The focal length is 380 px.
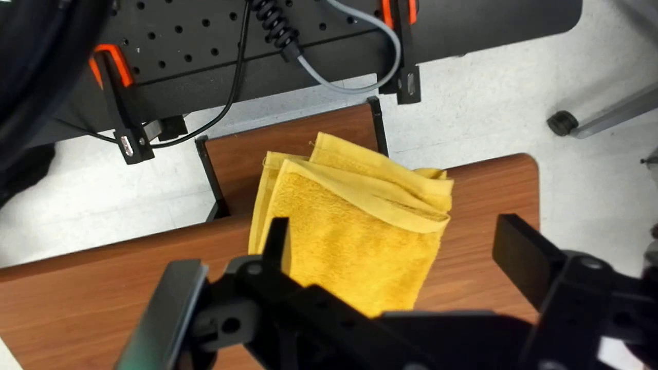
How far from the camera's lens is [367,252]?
355mm

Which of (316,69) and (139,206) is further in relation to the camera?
(139,206)

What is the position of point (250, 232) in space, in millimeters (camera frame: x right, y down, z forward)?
(-80, 46, 379)

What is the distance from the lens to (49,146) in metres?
1.039

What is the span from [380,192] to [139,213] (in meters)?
1.033

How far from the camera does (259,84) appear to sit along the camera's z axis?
1.216 ft

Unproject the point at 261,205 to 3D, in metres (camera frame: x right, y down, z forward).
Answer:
(-0.067, 0.018, 0.369)

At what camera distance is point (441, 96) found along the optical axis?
39.50 inches

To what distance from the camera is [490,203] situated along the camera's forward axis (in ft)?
1.256

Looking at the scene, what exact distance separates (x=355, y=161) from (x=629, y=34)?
3.376 feet

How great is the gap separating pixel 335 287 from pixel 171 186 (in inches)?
35.82

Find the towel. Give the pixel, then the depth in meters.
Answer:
(354,252), 0.356 meters

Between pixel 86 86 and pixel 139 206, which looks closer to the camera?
pixel 86 86

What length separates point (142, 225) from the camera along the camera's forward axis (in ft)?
3.818

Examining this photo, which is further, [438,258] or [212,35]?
[438,258]

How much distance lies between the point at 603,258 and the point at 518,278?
1.336 metres

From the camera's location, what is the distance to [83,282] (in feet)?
1.275

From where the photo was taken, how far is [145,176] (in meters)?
1.121
